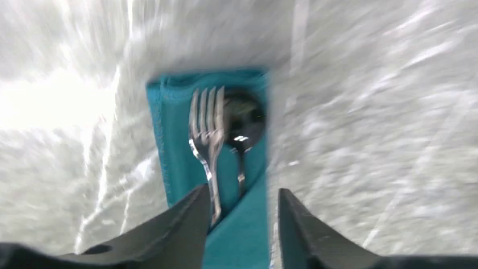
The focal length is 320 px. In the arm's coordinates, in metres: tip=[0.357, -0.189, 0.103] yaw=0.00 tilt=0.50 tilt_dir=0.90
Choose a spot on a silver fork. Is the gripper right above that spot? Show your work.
Silver fork: at (206, 133)
Going straight down, the gripper lands at: (211, 128)
Offset right in the picture ≈ -0.004 m
Offset up in the picture ≈ -0.003 m
Picture right, in the arm's axes = (cos(yaw), sin(yaw)) = (cos(0.00), sin(0.00)) = (1.000, 0.000)
Picture up, in the arm's axes = (-sin(yaw), cos(yaw)) = (0.000, 1.000)
Move = offset right × picture right + offset up × picture up = -0.004 × (1.000, 0.000) + (-0.003) × (0.000, 1.000) = (-0.004, -0.003) m
Goal = tip + move = (0.357, -0.189) + (-0.004, -0.003) = (0.353, -0.192) m
Distance to move = √((-0.004)² + (-0.003)²) = 0.005 m
Lined up (within 0.02 m)? 0.005 < 0.02, so yes
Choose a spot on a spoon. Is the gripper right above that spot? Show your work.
Spoon: at (244, 113)
Going straight down, the gripper lands at: (211, 128)
Offset right in the picture ≈ 0.022 m
Offset up in the picture ≈ 0.009 m
Picture right, in the arm's axes = (cos(yaw), sin(yaw)) = (cos(0.00), sin(0.00)) = (1.000, 0.000)
Picture up, in the arm's axes = (-sin(yaw), cos(yaw)) = (0.000, 1.000)
Move = offset right × picture right + offset up × picture up = 0.022 × (1.000, 0.000) + 0.009 × (0.000, 1.000) = (0.022, 0.009) m
Goal = tip + move = (0.357, -0.189) + (0.022, 0.009) = (0.379, -0.180) m
Distance to move = √(0.022² + 0.009²) = 0.024 m
Lined up (within 0.02 m)? 0.024 ≥ 0.02, so no
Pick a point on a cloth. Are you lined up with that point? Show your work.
Cloth: at (236, 254)
Going straight down, the gripper lands at: (211, 128)
Offset right in the picture ≈ 0.013 m
Offset up in the picture ≈ -0.117 m
Picture right, in the arm's axes = (cos(yaw), sin(yaw)) = (cos(0.00), sin(0.00)) = (1.000, 0.000)
Picture up, in the arm's axes = (-sin(yaw), cos(yaw)) = (0.000, 1.000)
Move = offset right × picture right + offset up × picture up = 0.013 × (1.000, 0.000) + (-0.117) × (0.000, 1.000) = (0.013, -0.117) m
Goal = tip + move = (0.357, -0.189) + (0.013, -0.117) = (0.370, -0.306) m
Distance to move = √(0.013² + (-0.117)²) = 0.118 m
Lined up (within 0.02 m)? 0.118 ≥ 0.02, so no
